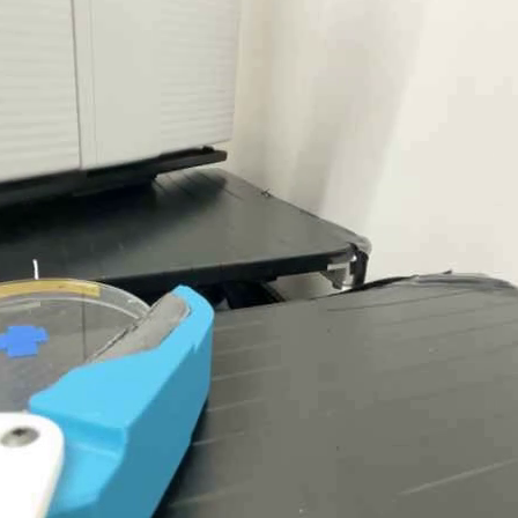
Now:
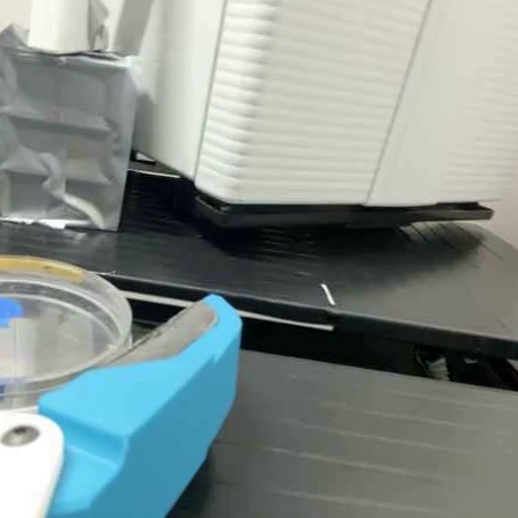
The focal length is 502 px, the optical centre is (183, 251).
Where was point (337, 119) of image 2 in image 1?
[4, 80]
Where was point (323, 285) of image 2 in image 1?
[33, 263]
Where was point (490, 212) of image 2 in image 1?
[224, 153]
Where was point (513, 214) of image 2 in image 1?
[248, 151]
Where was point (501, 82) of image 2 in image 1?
[183, 24]
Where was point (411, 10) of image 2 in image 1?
out of view
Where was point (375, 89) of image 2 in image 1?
[39, 43]
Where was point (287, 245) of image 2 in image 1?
[7, 230]
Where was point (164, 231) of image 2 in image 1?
out of view
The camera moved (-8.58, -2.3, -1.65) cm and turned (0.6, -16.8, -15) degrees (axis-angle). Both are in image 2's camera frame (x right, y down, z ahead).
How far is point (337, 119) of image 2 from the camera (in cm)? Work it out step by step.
Match in image 1: (4, 80)
Lens distortion: small
Without the rotation = (4, 80) rotated by (-0.6, 16.8, 15) degrees = (203, 73)
Shift in x = 203 - 337 = -134 px
Pixels from centre = 203 - 183 = 20 px
Depth = (focal length × move right - pixels from centre × move ahead) / shift = (502 × (-8.58) - 20 × (-1.65)) / (-134) = (-4307.16 - (-33)) / (-134) = -4274.16 / (-134) = 31.9 cm
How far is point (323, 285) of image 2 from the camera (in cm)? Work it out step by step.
Match in image 1: (33, 263)
Lens distortion: small
Without the rotation = (33, 263) rotated by (-0.6, 16.8, 15) degrees = (184, 249)
Shift in x = 184 - 323 = -139 px
Pixels from centre = 184 - 183 = 1 px
Depth = (focal length × move right - pixels from centre × move ahead) / shift = (502 × (-8.58) - 1 × (-1.65)) / (-139) = (-4307.16 - (-1.65)) / (-139) = -4305.51 / (-139) = 31.0 cm
